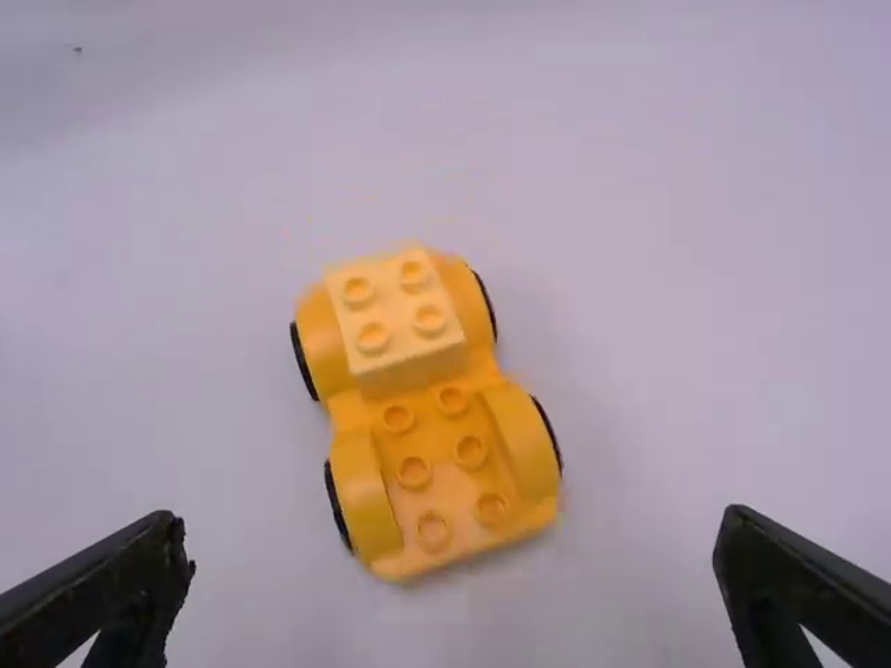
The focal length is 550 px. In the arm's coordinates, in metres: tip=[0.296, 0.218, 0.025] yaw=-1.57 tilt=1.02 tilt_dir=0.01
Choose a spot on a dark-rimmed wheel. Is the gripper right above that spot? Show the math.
Dark-rimmed wheel: at (295, 334)
Going straight down, the gripper lands at: (457, 593)
Error right in the image ≈ -0.047 m
Error up in the image ≈ 0.066 m
Image right, in the arm's axes = (cos(yaw), sin(yaw)) = (cos(-1.57), sin(-1.57)) = (0.001, -1.000)
Image up, in the arm's axes = (-sin(yaw), cos(yaw)) = (1.000, 0.001)
Move = error right × image right + error up × image up = -0.047 × (0.001, -1.000) + 0.066 × (1.000, 0.001) = (0.066, 0.047) m
Goal = tip + move = (0.296, 0.218) + (0.066, 0.047) = (0.362, 0.265) m
Distance to move = √(0.066² + 0.047²) = 0.081 m
Lined up (within 0.02 m)? 0.081 ≥ 0.02, so no
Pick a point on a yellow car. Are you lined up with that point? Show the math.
Yellow car: at (443, 466)
Going straight down, the gripper lands at: (457, 593)
Error right in the image ≈ -0.003 m
Error up in the image ≈ 0.028 m
Image right, in the arm's axes = (cos(yaw), sin(yaw)) = (cos(-1.57), sin(-1.57)) = (0.001, -1.000)
Image up, in the arm's axes = (-sin(yaw), cos(yaw)) = (1.000, 0.001)
Move = error right × image right + error up × image up = -0.003 × (0.001, -1.000) + 0.028 × (1.000, 0.001) = (0.028, 0.003) m
Goal = tip + move = (0.296, 0.218) + (0.028, 0.003) = (0.324, 0.221) m
Distance to move = √(0.028² + 0.003²) = 0.028 m
Lined up (within 0.02 m)? 0.028 ≥ 0.02, so no
